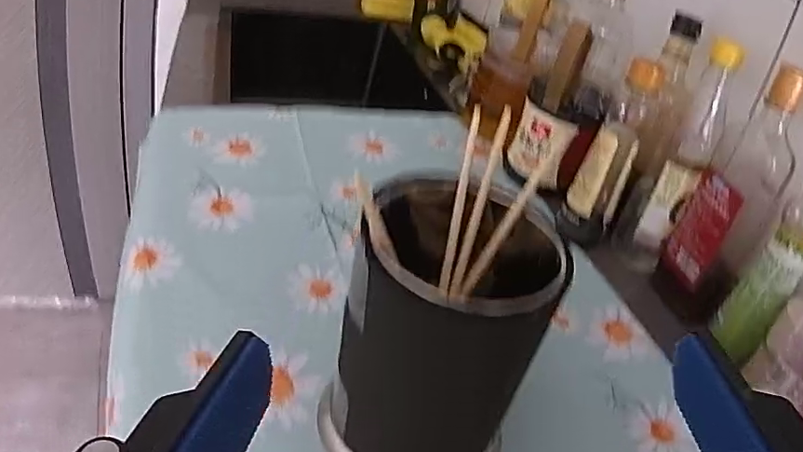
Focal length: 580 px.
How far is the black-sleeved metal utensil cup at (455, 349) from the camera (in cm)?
29.2
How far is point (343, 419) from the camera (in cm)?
31.3
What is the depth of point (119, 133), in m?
1.084
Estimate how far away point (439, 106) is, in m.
0.836
